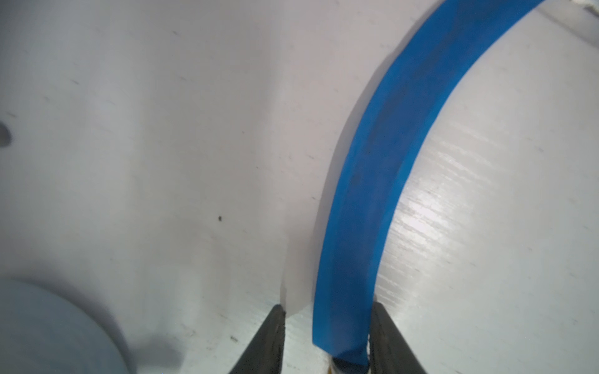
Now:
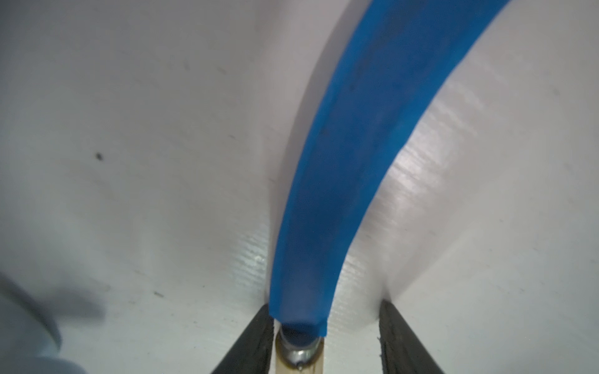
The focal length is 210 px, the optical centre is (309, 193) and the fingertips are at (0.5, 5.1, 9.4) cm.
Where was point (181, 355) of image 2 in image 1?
out of view
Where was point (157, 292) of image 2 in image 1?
[233, 336]
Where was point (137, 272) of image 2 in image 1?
[221, 316]
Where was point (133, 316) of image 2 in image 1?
[207, 365]
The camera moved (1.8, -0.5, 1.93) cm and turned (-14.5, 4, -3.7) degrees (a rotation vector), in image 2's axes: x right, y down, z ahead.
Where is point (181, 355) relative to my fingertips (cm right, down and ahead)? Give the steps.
In image 1: out of view, so can't triangulate
Depth by eye: about 10.7 cm
Right of the camera: about -6.6 cm
Down from the camera: about 7.7 cm
From the fingertips = (right, down, depth) - fingertips = (-6.6, 7.7, 10.7) - (0.5, 5.1, 9.4) = (-7.1, 2.6, 1.3) cm
If I closed now, would that point be between the fingertips? no
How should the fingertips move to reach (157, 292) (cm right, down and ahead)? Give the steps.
In image 1: (233, 336)
Lens distortion: small
With the camera's turn undone = (233, 336) rotated by (14.5, -4, 3.7) degrees = (220, 266)
Disparity in x = 220 - 157 = 63 px
Pixels from centre = 220 - 309 = -89 px
Depth = (focal length * move right - pixels from centre * move ahead) / disparity = (210 * 1.8 - (-89) * 1.93) / 63 = (378 - (-171.77)) / 63 = 549.77 / 63 = 8.7 cm
Right of the camera: about -6.4 cm
Down from the camera: about 3.8 cm
From the fingertips = (right, down, depth) - fingertips = (-6.4, 3.8, 8.7) - (0.5, 5.1, 9.4) = (-6.9, -1.3, -0.7) cm
If I closed now, would that point be between the fingertips? no
